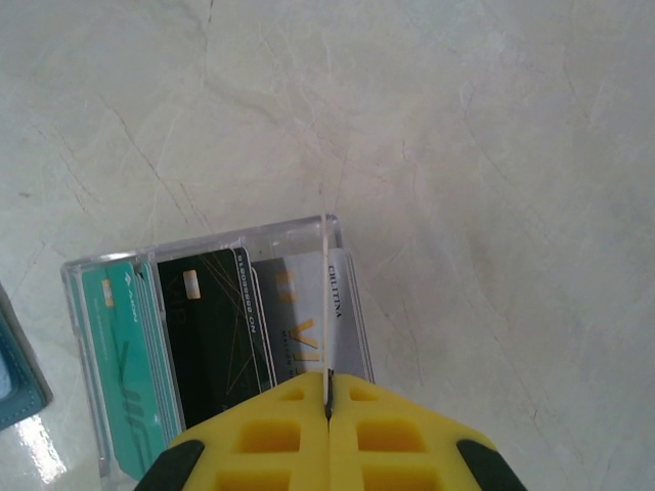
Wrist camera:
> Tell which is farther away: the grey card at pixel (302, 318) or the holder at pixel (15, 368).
The holder, by depth.
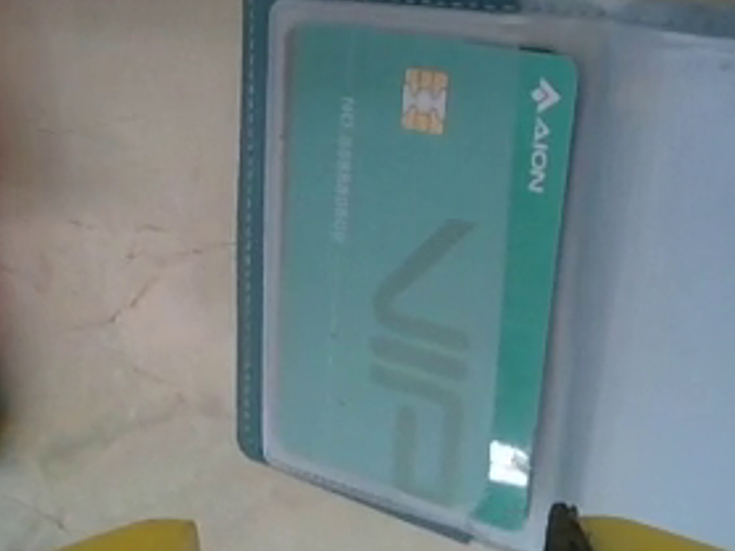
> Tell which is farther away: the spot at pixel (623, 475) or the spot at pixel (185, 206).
The spot at pixel (185, 206), by depth.
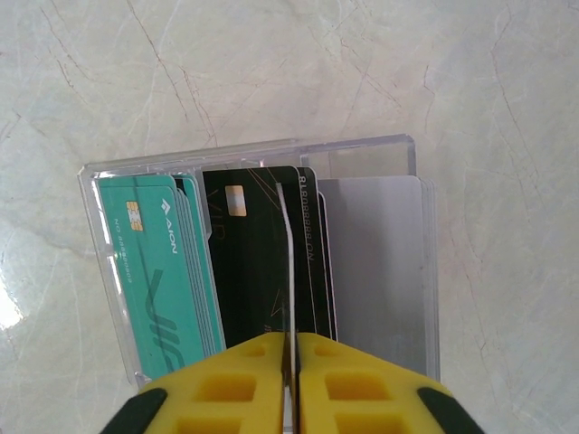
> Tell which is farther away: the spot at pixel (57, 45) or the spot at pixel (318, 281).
The spot at pixel (57, 45), by depth.
